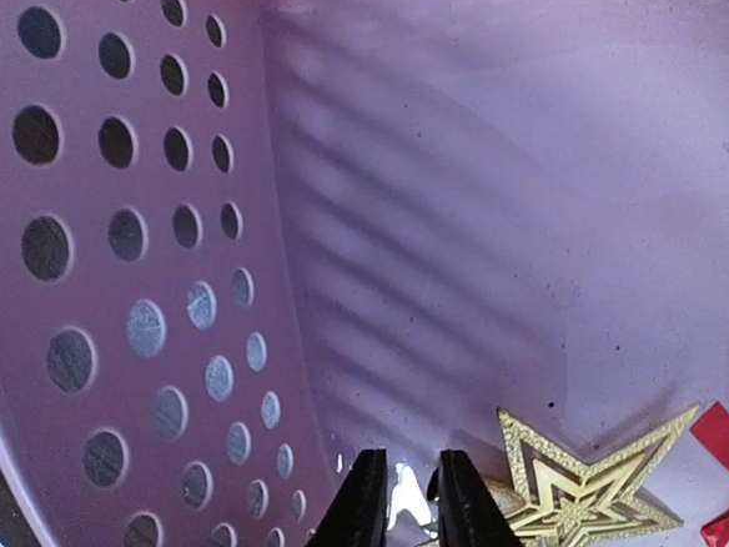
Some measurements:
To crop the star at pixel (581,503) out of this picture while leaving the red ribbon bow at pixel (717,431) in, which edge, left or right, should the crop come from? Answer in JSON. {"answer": "left"}
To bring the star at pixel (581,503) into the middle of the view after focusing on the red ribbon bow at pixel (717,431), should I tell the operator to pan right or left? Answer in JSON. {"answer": "left"}
